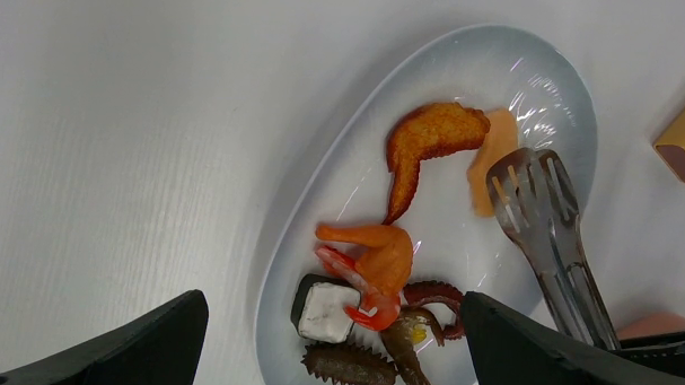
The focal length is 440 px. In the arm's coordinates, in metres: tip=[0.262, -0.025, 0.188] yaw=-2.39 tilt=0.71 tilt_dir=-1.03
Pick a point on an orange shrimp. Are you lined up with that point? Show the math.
Orange shrimp: pixel (377, 254)
Spot straight below the gripper: (298, 235)
Offset right in the image ≈ 0.054 m
Offset up in the image ≈ -0.014 m
Image right, in the arm's axes = (cos(yaw), sin(yaw)) = (cos(-2.39), sin(-2.39)) = (-0.731, -0.683)
Image up, in the arm's axes = (-sin(yaw), cos(yaw)) = (0.683, -0.731)
Move = offset right × image right + offset up × image up = 0.054 × (-0.731, -0.683) + (-0.014) × (0.683, -0.731) = (-0.049, -0.027) m
Goal = tip + move = (0.262, -0.025) + (-0.049, -0.027) = (0.213, -0.052) m
Distance to move = √((-0.049)² + (-0.027)²) = 0.056 m
Lined up (within 0.02 m)? 0.056 ≥ 0.02, so no
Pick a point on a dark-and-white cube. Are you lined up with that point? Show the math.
Dark-and-white cube: pixel (324, 313)
Spot straight below the gripper: (298, 235)
Offset right in the image ≈ 0.017 m
Offset up in the image ≈ -0.053 m
Image right, in the arm's axes = (cos(yaw), sin(yaw)) = (cos(-2.39), sin(-2.39)) = (-0.731, -0.683)
Image up, in the arm's axes = (-sin(yaw), cos(yaw)) = (0.683, -0.731)
Move = offset right × image right + offset up × image up = 0.017 × (-0.731, -0.683) + (-0.053) × (0.683, -0.731) = (-0.049, 0.027) m
Goal = tip + move = (0.262, -0.025) + (-0.049, 0.027) = (0.213, 0.002) m
Distance to move = √((-0.049)² + 0.027²) = 0.056 m
Lined up (within 0.02 m)? 0.056 ≥ 0.02, so no
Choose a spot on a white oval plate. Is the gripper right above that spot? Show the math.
White oval plate: pixel (352, 163)
Spot straight below the gripper: (298, 235)
Offset right in the image ≈ 0.037 m
Offset up in the image ≈ 0.049 m
Image right, in the arm's axes = (cos(yaw), sin(yaw)) = (cos(-2.39), sin(-2.39)) = (-0.731, -0.683)
Image up, in the arm's axes = (-sin(yaw), cos(yaw)) = (0.683, -0.731)
Move = offset right × image right + offset up × image up = 0.037 × (-0.731, -0.683) + 0.049 × (0.683, -0.731) = (0.006, -0.061) m
Goal = tip + move = (0.262, -0.025) + (0.006, -0.061) = (0.268, -0.086) m
Distance to move = √(0.006² + (-0.061)²) = 0.061 m
Lined up (within 0.02 m)? 0.061 ≥ 0.02, so no
